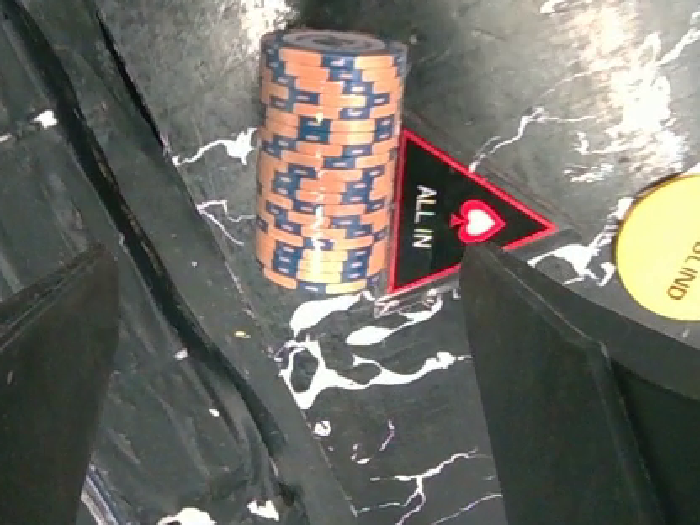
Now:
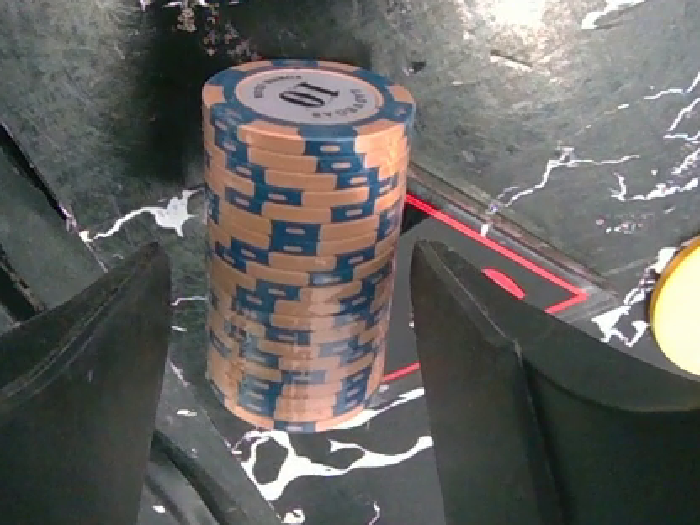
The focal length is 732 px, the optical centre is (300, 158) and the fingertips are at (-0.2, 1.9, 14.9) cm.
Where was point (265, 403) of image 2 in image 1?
[290, 265]
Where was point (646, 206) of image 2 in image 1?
[604, 159]
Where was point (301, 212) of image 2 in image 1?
[318, 110]
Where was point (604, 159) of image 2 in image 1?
[567, 117]
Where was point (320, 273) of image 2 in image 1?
[331, 158]
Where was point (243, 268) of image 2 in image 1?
[279, 156]
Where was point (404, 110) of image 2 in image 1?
[396, 50]
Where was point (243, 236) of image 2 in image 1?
[280, 130]
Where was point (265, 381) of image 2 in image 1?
[291, 246]
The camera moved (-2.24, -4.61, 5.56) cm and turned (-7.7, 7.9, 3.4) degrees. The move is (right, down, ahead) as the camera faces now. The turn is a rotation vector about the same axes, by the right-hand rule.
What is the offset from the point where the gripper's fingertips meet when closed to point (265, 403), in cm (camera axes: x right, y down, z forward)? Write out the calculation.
Same point in image 1: (290, 265)
Lens distortion: small
Corrected for the turn = (290, 265) rotated by (7.7, -7.9, -3.4) degrees = (192, 170)
Parallax in y = 170 - 403 = -233 px
Pixels from centre = 170 - 158 = 12 px
Depth = (focal length * move down - pixels from centre * move ahead) / parallax = (732 * (-4.61) - 12 * 5.56) / (-233) = (-3374.52 - 66.72) / (-233) = -3441.24 / (-233) = 14.8 cm
Right of the camera = (x - centre x) * depth / focal length = (265 - 300) * 14.8 / 732 = -0.7 cm
Down from the camera = (y - centre y) * depth / focal length = (403 - 158) * 14.8 / 732 = 5.0 cm
Offset = (right, down, depth) - fingertips = (-0.7, 5.0, 14.8) - (-0.2, 1.9, 14.9) = (-0.5, 3.1, -0.1) cm
Between the fingers? no
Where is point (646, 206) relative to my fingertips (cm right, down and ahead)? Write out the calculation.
Same point in image 1: (604, 159)
Lens distortion: small
Corrected for the turn = (604, 159) rotated by (7.7, -7.9, -3.4) degrees = (490, 48)
Parallax in y = 48 - 206 = -158 px
Pixels from centre = 48 - 158 = -110 px
Depth = (focal length * move down - pixels from centre * move ahead) / parallax = (732 * (-4.61) - (-110) * 5.56) / (-158) = (-3374.52 - (-611.6)) / (-158) = -2762.92 / (-158) = 17.5 cm
Right of the camera = (x - centre x) * depth / focal length = (646 - 300) * 17.5 / 732 = 8.3 cm
Down from the camera = (y - centre y) * depth / focal length = (206 - 158) * 17.5 / 732 = 1.1 cm
Offset = (right, down, depth) - fingertips = (8.3, 1.1, 17.5) - (-0.2, 1.9, 14.9) = (8.5, -0.8, 2.6) cm
Between the fingers? no
